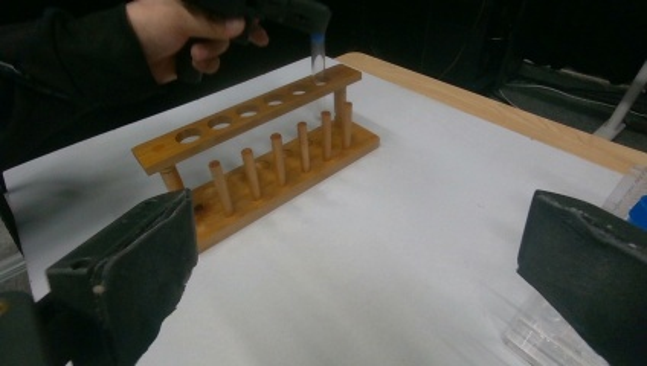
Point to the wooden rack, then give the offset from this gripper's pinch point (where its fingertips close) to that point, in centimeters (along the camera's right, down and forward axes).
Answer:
[252,176], offset (-7.2, -1.2, 18.8)

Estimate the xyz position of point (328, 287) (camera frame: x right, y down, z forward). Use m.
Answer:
(0.005, 0.084, 0.266)

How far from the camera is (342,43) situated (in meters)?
1.556

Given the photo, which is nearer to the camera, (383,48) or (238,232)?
(238,232)

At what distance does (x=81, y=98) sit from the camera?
281 millimetres

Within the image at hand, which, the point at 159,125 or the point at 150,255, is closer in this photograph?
the point at 150,255

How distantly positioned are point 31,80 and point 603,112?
2056mm

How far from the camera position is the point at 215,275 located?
279 mm

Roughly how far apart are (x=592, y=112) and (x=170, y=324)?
198.1cm

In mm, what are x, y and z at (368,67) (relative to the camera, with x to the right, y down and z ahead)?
(85, -215, 620)

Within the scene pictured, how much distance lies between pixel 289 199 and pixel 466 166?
199mm

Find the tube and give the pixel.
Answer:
(319, 57)

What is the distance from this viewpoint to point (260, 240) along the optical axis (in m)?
0.305

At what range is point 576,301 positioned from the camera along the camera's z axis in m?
0.071

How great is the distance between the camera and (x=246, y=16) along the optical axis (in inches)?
10.32

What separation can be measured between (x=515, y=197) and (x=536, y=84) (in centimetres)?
183.0

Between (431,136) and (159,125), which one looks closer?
(431,136)

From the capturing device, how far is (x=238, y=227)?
311 mm

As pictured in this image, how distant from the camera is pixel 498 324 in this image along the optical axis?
238 mm
